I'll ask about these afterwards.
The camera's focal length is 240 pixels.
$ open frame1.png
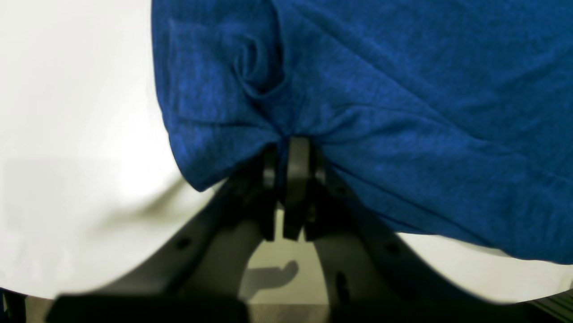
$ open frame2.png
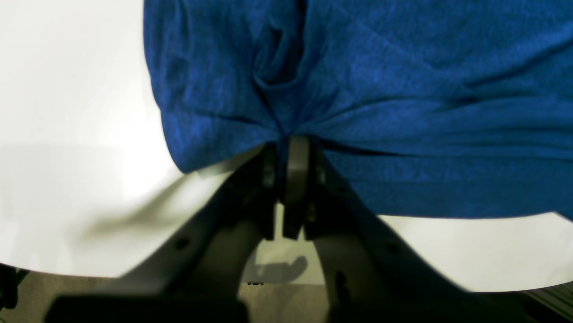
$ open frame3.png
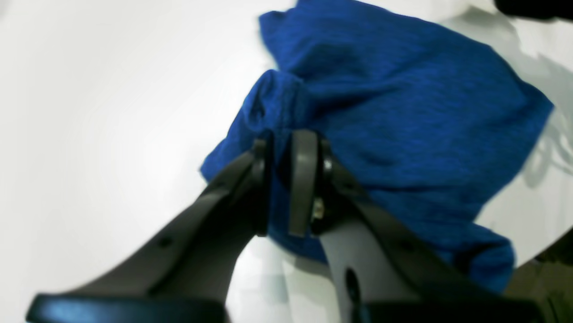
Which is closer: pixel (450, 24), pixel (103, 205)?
pixel (103, 205)
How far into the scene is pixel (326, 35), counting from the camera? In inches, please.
approximately 6.9 inches
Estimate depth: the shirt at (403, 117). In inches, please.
approximately 7.1 inches
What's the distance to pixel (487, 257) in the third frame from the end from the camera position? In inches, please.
approximately 7.2 inches
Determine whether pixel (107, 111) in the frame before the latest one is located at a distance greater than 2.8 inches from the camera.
yes
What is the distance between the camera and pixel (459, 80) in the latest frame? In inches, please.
approximately 7.1 inches
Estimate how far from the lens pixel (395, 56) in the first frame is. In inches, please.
approximately 4.9 inches
